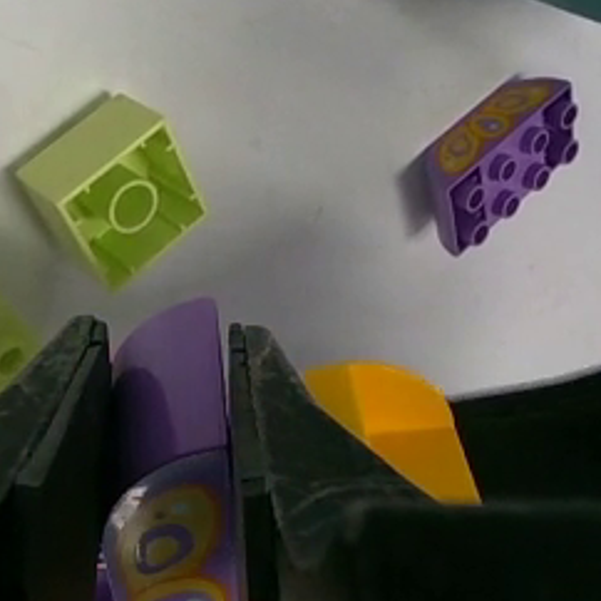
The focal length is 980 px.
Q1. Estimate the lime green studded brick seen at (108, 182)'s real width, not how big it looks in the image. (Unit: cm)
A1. 3.3 cm

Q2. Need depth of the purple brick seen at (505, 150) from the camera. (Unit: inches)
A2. 12.4 in

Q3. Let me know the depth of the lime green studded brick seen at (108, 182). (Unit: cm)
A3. 21.9 cm

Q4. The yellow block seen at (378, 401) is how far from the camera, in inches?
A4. 6.1 in

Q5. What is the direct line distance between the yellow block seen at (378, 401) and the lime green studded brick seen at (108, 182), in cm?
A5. 8.9 cm

